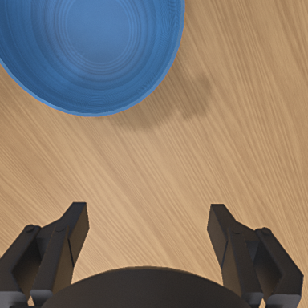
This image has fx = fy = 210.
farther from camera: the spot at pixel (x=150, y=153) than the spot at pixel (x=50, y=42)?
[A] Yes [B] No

[A] Yes

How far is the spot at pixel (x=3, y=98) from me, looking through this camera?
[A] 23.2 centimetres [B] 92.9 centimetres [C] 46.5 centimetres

[A] 23.2 centimetres

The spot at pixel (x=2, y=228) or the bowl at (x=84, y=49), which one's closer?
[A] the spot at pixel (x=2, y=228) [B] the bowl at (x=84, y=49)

[B] the bowl at (x=84, y=49)

